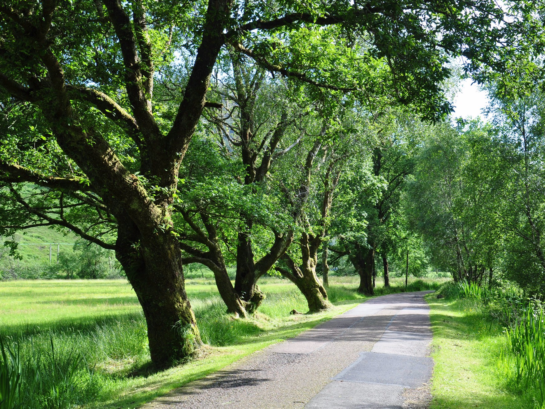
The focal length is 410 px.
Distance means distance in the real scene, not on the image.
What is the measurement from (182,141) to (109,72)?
1965mm

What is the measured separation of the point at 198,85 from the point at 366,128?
9283mm

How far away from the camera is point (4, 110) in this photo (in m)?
10.8

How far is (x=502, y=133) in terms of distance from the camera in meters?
16.3

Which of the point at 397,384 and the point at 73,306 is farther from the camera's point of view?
the point at 73,306

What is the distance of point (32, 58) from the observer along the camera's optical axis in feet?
21.4

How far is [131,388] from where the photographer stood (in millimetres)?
6983

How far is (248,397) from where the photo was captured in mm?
5767

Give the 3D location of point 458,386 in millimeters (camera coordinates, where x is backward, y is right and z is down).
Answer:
(-6023, 2751, 2686)

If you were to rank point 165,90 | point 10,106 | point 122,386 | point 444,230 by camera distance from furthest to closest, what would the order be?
point 444,230 > point 165,90 > point 10,106 > point 122,386

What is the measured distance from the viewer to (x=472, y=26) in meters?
6.56

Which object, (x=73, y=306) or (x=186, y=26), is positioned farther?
(x=73, y=306)

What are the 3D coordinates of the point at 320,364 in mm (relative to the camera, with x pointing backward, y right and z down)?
(-7511, 880, 2901)

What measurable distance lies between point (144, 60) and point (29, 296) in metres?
34.0

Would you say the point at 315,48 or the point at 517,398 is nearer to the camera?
the point at 517,398

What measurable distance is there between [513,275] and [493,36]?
460 inches

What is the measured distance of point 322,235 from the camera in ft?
68.6

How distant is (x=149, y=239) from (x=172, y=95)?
7.40m

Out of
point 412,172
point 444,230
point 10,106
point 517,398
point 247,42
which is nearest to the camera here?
point 517,398

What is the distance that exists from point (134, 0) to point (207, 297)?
839 inches

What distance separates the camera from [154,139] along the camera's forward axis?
859 centimetres

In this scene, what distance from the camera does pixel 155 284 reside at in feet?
27.5

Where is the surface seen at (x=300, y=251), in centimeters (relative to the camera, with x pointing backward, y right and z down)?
(-2021, 138, 230)
